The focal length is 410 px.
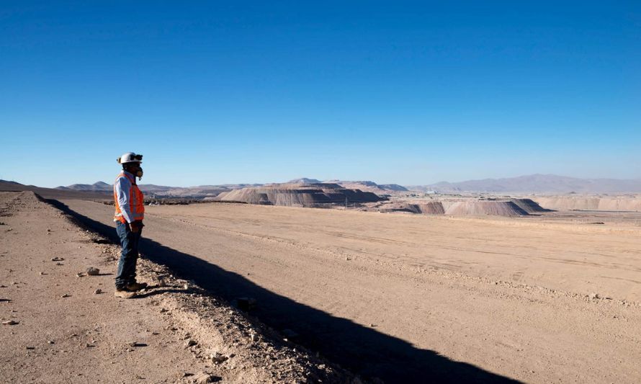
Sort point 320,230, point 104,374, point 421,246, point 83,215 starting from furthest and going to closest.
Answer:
point 83,215
point 320,230
point 421,246
point 104,374

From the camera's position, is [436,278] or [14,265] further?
[436,278]

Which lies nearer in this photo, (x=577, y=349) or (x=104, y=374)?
(x=104, y=374)

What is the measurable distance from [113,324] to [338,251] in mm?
12100

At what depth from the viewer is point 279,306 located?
8.59m

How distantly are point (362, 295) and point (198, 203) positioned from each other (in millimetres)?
53477

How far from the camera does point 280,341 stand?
5.56 metres

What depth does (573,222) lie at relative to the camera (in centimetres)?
4909

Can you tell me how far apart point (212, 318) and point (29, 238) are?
36.3 ft

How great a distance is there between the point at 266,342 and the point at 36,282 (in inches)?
195

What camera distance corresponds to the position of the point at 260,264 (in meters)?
13.1

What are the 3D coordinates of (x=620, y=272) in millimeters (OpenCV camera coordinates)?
(10262, 2760, 14047)

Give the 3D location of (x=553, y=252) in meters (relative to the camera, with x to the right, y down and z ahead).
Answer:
(10.28, 2.67, 18.11)

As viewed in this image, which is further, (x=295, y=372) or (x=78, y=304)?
(x=78, y=304)

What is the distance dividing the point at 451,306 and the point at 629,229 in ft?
74.9

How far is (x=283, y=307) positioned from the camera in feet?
28.0

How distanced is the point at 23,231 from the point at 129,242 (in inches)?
461

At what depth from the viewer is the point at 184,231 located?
895 inches

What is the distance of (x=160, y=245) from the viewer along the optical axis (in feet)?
55.2

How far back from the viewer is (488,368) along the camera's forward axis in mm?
6031

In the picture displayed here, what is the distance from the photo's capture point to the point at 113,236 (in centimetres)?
1856

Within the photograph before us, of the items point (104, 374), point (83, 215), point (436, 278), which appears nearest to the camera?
point (104, 374)

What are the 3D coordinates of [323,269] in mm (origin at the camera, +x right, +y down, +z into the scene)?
(97, 2340, 12352)
